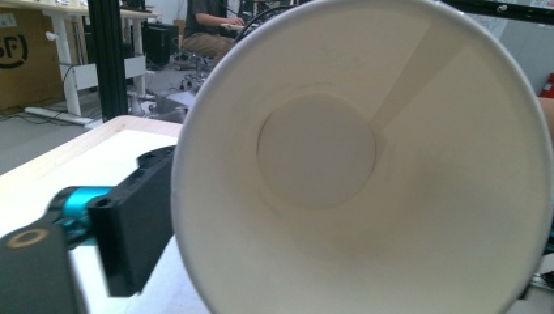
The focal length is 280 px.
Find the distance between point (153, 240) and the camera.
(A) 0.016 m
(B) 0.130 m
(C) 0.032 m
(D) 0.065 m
D
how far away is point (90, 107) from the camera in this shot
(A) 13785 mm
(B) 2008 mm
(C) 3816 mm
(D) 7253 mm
B
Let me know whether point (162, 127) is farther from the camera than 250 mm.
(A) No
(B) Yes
B
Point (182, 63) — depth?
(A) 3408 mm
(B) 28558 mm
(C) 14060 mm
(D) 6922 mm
A
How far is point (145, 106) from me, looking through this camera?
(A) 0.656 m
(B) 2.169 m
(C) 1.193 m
B
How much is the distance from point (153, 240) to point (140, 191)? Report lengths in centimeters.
1.3 cm
